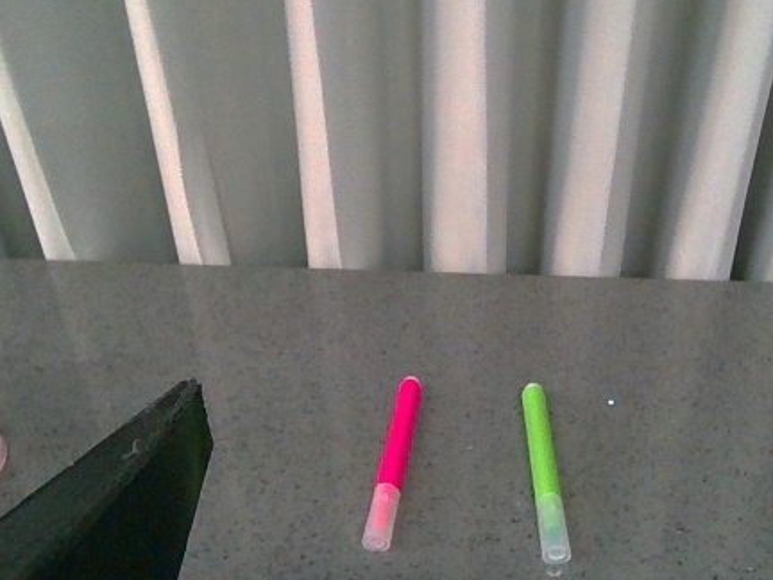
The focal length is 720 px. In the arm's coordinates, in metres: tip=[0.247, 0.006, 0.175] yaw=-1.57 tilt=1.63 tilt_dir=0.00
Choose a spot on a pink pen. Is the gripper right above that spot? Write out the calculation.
Pink pen: at (399, 441)
Spot straight below the gripper: below the image
Gap right in the image ≈ -0.034 m
Gap up in the image ≈ 0.267 m
Image right, in the arm's axes = (cos(yaw), sin(yaw)) = (cos(-1.57), sin(-1.57)) = (0.001, -1.000)
Image up, in the arm's axes = (-sin(yaw), cos(yaw)) = (1.000, 0.001)
Move = gap right × image right + gap up × image up = -0.034 × (0.001, -1.000) + 0.267 × (1.000, 0.001) = (0.267, 0.034) m
Goal = tip + move = (0.247, 0.006) + (0.267, 0.034) = (0.514, 0.040) m
Distance to move = √(0.267² + 0.034²) = 0.269 m
Lined up (within 0.02 m)? 0.269 ≥ 0.02, so no
